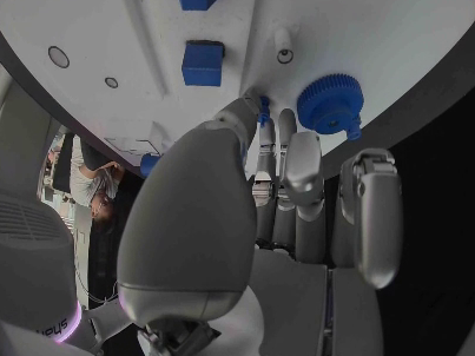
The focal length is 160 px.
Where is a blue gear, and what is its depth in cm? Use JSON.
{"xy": [329, 101], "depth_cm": 11.3}
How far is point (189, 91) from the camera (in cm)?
11.7
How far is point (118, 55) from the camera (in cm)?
8.1
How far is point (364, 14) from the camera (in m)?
0.063
